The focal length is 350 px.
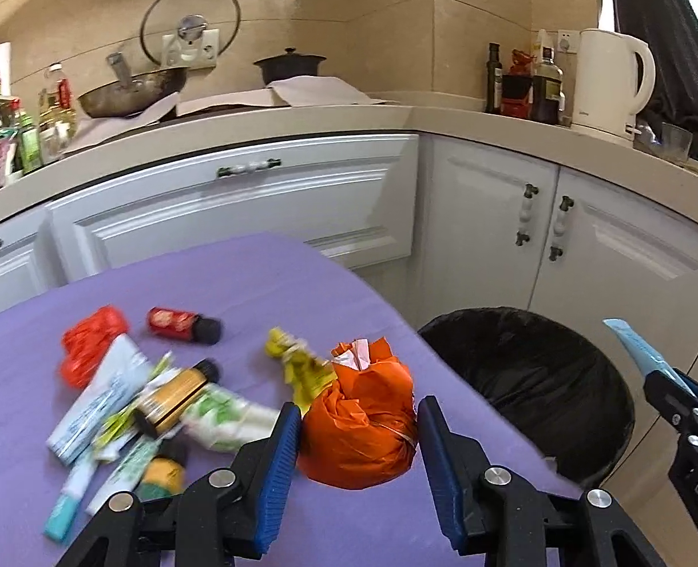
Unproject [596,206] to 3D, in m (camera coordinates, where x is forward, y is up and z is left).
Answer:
(0.452, 0.136, -0.392)

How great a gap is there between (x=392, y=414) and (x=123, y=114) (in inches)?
35.83

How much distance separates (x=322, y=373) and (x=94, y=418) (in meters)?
0.158

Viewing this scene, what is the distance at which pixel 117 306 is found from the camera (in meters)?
0.326

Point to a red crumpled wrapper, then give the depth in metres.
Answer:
(88,346), 0.210 metres

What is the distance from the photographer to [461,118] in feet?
2.078

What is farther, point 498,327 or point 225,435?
point 498,327

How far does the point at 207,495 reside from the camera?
6.4cm

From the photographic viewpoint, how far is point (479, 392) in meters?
0.449

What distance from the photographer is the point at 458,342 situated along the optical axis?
44.2cm

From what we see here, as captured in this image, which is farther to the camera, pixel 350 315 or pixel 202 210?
pixel 202 210

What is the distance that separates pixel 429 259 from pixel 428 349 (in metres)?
0.650

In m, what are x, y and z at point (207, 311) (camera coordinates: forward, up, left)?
(0.311, -0.024, 0.133)

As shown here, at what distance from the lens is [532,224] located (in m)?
0.578

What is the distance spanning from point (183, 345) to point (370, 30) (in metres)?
1.191

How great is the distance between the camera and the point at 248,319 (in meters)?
0.299

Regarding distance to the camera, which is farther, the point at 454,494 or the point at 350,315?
the point at 350,315

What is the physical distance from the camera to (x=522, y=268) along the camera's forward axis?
62.8 centimetres

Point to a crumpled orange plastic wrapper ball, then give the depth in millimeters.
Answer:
[360,426], 101 millimeters
